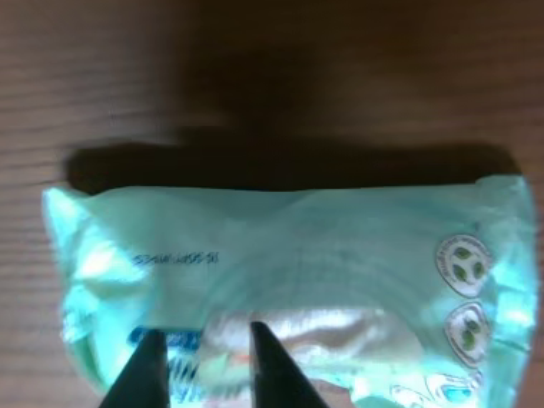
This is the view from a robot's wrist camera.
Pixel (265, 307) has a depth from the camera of 10.2 cm.
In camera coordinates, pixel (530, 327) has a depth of 12.1 cm.
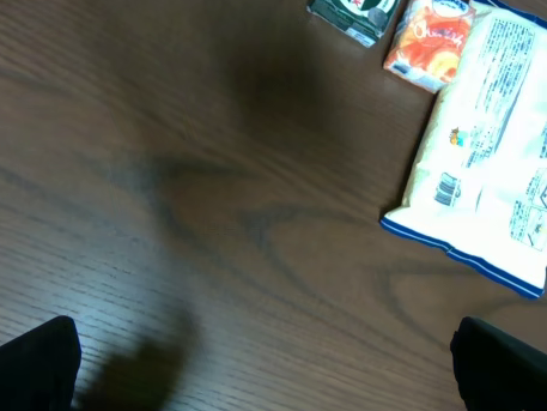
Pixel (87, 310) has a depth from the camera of 26.2 cm.
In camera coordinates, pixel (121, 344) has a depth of 26.6 cm.
